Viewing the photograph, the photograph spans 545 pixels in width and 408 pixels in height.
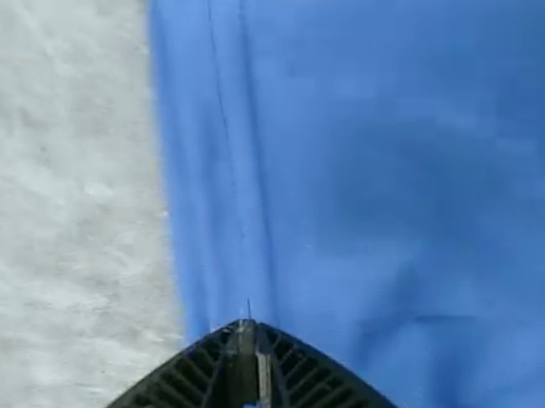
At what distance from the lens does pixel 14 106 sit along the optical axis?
14.5 centimetres

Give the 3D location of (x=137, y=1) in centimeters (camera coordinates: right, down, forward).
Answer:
(-3.1, -4.7, 13.6)

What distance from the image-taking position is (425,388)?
0.552 ft

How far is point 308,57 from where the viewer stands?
14.1 cm

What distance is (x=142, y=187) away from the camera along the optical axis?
0.15m

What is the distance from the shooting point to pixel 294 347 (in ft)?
0.36

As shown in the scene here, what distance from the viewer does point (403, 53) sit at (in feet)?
0.46

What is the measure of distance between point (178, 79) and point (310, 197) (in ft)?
0.15

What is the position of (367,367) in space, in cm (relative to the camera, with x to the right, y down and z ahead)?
(2.8, 4.8, 16.6)

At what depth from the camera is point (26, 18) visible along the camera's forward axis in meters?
0.14

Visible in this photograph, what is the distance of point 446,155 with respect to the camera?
0.15 metres

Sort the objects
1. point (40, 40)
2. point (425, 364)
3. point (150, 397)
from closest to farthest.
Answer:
1. point (150, 397)
2. point (40, 40)
3. point (425, 364)

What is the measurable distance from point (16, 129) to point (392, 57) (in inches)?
3.75

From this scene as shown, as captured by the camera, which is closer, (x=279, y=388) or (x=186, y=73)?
(x=279, y=388)

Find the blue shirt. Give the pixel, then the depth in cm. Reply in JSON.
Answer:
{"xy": [435, 214], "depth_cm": 15.2}

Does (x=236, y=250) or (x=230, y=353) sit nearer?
(x=230, y=353)

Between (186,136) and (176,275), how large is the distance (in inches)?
1.61

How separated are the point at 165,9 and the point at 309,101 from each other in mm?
40
